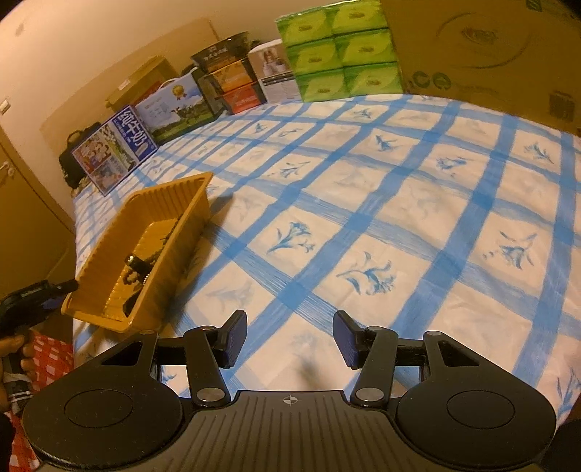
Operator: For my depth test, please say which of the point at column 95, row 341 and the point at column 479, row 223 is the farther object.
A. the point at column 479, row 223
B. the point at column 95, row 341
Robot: B
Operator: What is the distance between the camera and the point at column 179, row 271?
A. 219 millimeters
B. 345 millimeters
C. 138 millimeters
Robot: B
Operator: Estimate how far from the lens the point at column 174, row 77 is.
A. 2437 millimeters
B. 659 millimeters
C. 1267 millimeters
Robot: C
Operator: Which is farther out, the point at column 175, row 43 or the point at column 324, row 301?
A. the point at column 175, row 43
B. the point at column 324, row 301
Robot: A
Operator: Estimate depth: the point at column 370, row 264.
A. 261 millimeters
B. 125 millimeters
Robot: A
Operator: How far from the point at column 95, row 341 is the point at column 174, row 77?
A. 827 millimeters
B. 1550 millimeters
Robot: B
